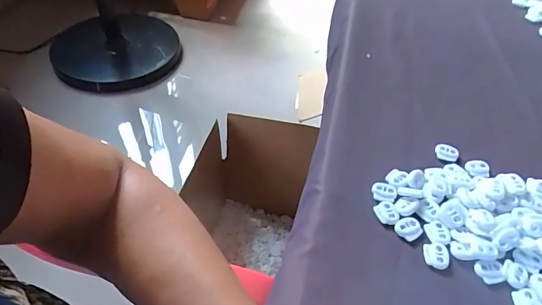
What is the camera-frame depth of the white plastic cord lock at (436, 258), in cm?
31.8
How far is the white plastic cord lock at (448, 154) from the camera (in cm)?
39.6
